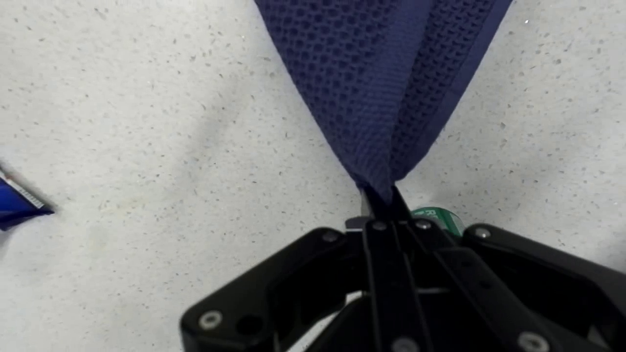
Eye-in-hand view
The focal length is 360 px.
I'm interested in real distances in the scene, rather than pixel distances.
The spot at pixel (511, 20) lies at a distance from the spot at pixel (512, 35) of about 0.008 m.
The range from the camera to the spot at pixel (605, 295) is 0.090 m.
From the viewpoint of this photo, the spot at pixel (511, 20) is 0.200 m away.
Along the camera's viewing axis, the spot at pixel (144, 20) is 0.210 m out.
The spot at pixel (512, 35) lies at roughly 0.203 m from the camera.
